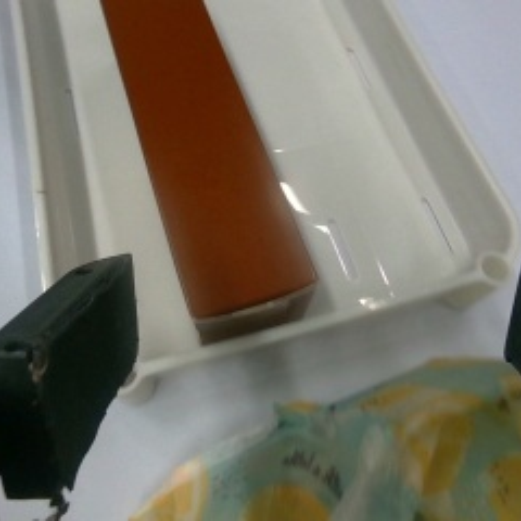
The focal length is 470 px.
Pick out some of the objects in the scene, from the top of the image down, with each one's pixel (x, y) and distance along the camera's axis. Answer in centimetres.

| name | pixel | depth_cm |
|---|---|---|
| white plastic tray | [396, 205] | 25.7 |
| brown rectangular box | [242, 261] | 17.2 |

